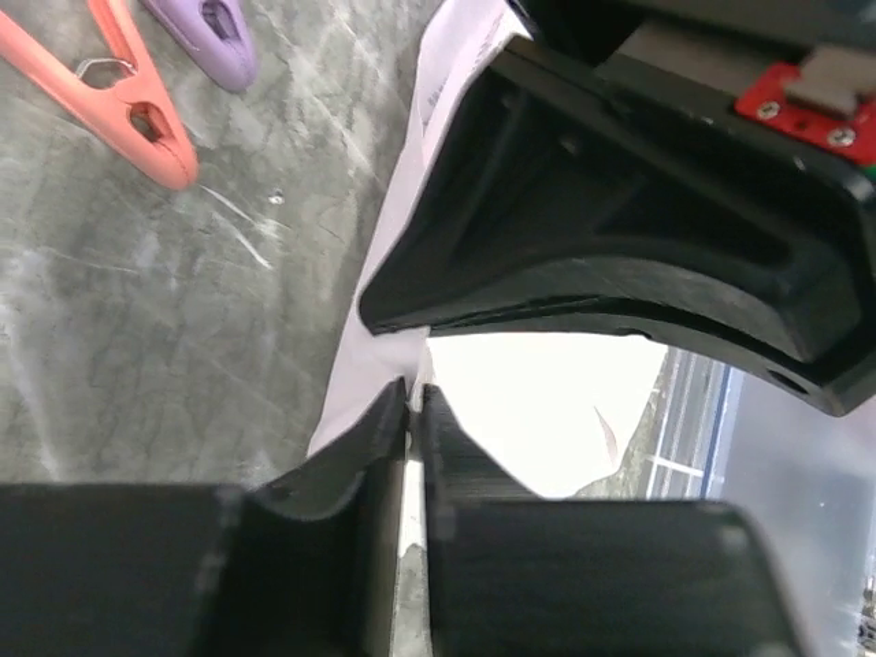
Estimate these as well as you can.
fingertip-to-purple clip at 208,28 distance: 11.7 centimeters
lateral gap from the jaws to the orange clip at 166,158: left: 6.8 centimeters
forward TCP travel left to the orange clip at 166,158: 4.5 centimeters
